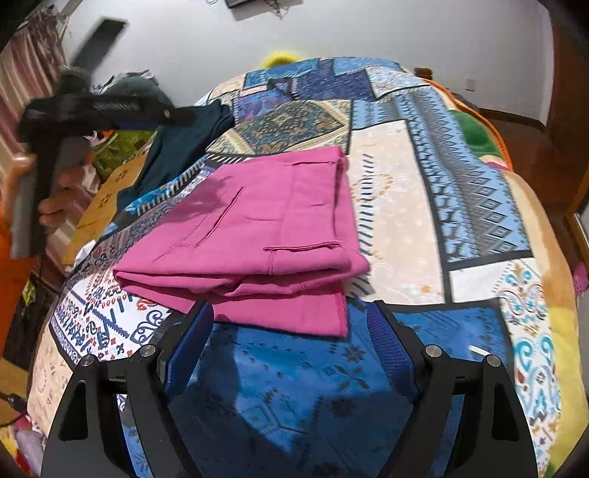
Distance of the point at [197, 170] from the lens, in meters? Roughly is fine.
0.35
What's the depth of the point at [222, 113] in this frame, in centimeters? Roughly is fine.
47
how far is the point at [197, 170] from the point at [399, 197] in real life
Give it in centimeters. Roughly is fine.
31
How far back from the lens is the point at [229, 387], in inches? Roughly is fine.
4
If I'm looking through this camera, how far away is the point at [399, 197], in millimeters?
211
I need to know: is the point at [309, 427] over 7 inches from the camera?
No
